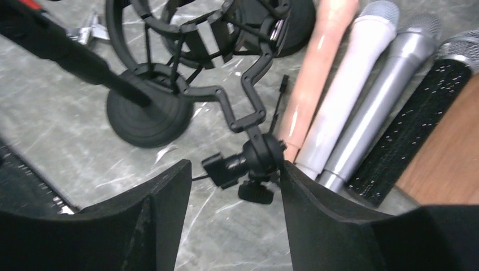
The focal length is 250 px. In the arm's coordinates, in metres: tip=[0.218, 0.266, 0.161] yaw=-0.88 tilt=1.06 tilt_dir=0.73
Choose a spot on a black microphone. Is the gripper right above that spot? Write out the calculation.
Black microphone: pixel (381, 169)
Going straight down, the gripper lands at: (234, 165)
Gap right in the image ≈ 0.144 m
Gap up in the image ≈ 0.003 m
Image right, in the arm's axes = (cos(yaw), sin(yaw)) = (cos(-0.88), sin(-0.88)) = (0.637, -0.771)
Image up, in the arm's axes = (-sin(yaw), cos(yaw)) = (0.771, 0.637)
Move = gap right × image right + gap up × image up = 0.144 × (0.637, -0.771) + 0.003 × (0.771, 0.637) = (0.094, -0.109) m
Goal = tip + move = (0.218, 0.266) + (0.094, -0.109) = (0.312, 0.157) m
Length of the move = √(0.094² + (-0.109)²) = 0.144 m
Lined up (within 0.02 m)? 0.144 ≥ 0.02, so no
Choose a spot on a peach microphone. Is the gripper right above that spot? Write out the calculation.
Peach microphone: pixel (336, 20)
Going straight down, the gripper lands at: (234, 165)
Gap right in the image ≈ 0.106 m
Gap up in the image ≈ 0.175 m
Image right, in the arm's axes = (cos(yaw), sin(yaw)) = (cos(-0.88), sin(-0.88)) = (0.637, -0.771)
Image up, in the arm's axes = (-sin(yaw), cos(yaw)) = (0.771, 0.637)
Move = gap right × image right + gap up × image up = 0.106 × (0.637, -0.771) + 0.175 × (0.771, 0.637) = (0.202, 0.030) m
Goal = tip + move = (0.218, 0.266) + (0.202, 0.030) = (0.420, 0.296) m
Length of the move = √(0.202² + 0.030²) = 0.204 m
Lined up (within 0.02 m)? 0.204 ≥ 0.02, so no
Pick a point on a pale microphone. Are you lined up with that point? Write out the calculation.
Pale microphone: pixel (373, 32)
Going straight down, the gripper lands at: (234, 165)
Gap right in the image ≈ 0.144 m
Gap up in the image ≈ 0.155 m
Image right, in the arm's axes = (cos(yaw), sin(yaw)) = (cos(-0.88), sin(-0.88)) = (0.637, -0.771)
Image up, in the arm's axes = (-sin(yaw), cos(yaw)) = (0.771, 0.637)
Move = gap right × image right + gap up × image up = 0.144 × (0.637, -0.771) + 0.155 × (0.771, 0.637) = (0.211, -0.012) m
Goal = tip + move = (0.218, 0.266) + (0.211, -0.012) = (0.429, 0.254) m
Length of the move = √(0.211² + (-0.012)²) = 0.211 m
Lined up (within 0.02 m)? 0.211 ≥ 0.02, so no
